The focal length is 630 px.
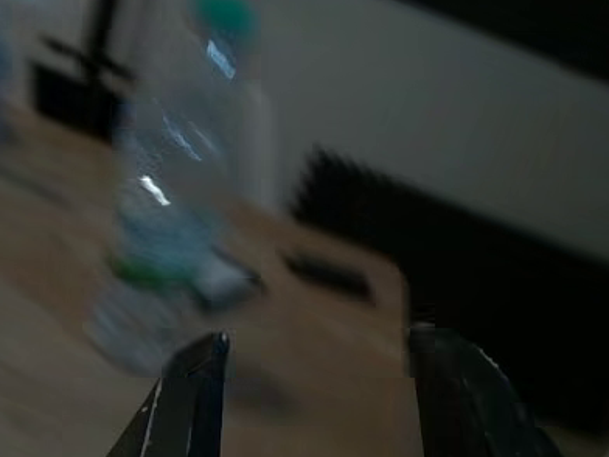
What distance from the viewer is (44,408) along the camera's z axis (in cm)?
30.1

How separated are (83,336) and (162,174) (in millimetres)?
120

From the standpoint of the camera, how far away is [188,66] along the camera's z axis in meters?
0.306

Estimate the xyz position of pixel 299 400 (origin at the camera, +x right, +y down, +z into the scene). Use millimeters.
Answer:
(-4, 107, 389)

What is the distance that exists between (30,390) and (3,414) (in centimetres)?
2.2

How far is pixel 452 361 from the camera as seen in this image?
0.093 meters

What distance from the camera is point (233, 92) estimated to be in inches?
12.74

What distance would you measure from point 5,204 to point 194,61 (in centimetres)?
26.2

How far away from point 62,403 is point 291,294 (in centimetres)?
24.5

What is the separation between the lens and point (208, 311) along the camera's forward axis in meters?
0.447

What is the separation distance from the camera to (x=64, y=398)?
31.2cm

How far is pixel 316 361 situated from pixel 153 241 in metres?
0.168

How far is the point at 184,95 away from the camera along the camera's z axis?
1.011 feet

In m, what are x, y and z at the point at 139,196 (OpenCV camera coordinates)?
(-0.087, -0.016, 0.322)

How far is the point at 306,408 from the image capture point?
0.385 meters

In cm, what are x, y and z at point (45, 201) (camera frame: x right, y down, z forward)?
(-21.7, -2.3, 51.1)

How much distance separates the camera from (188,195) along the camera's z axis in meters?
0.322
